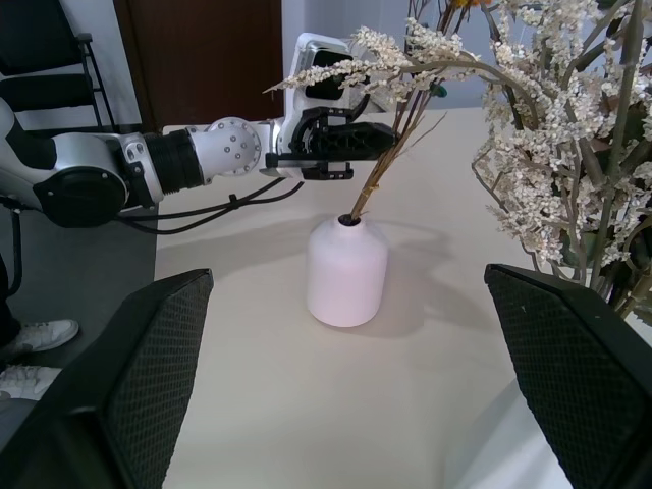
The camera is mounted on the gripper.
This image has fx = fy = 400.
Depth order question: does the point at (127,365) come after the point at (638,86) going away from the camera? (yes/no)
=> no
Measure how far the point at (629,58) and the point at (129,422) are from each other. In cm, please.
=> 17.3 cm
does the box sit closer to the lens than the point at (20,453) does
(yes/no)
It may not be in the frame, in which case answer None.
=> None
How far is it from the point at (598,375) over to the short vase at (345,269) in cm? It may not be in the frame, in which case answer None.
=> 28.4 cm
